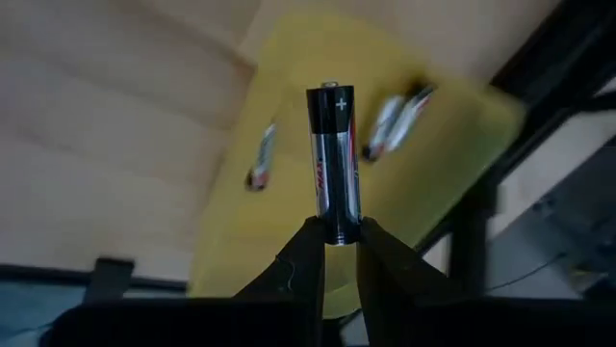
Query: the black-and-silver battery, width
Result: approx. 1.3 centimeters
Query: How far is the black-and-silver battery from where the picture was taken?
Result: approx. 8.9 centimeters
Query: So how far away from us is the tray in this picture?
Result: approx. 24.7 centimeters
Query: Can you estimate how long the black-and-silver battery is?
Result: approx. 4.8 centimeters
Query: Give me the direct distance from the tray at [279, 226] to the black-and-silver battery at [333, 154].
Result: approx. 16.8 centimeters
